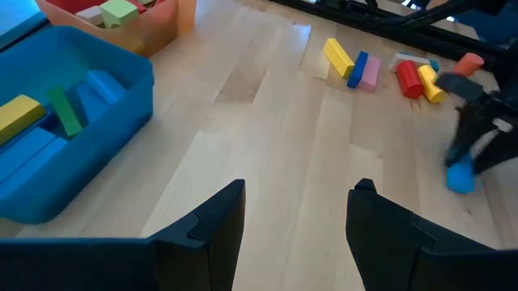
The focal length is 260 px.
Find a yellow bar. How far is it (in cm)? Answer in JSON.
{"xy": [22, 111], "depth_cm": 25.4}
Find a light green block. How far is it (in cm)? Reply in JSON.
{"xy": [119, 11], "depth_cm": 29.5}
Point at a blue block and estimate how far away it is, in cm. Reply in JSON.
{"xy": [354, 78], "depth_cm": 40.0}
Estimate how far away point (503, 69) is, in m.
0.507
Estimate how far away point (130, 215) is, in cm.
24.8
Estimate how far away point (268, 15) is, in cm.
49.1
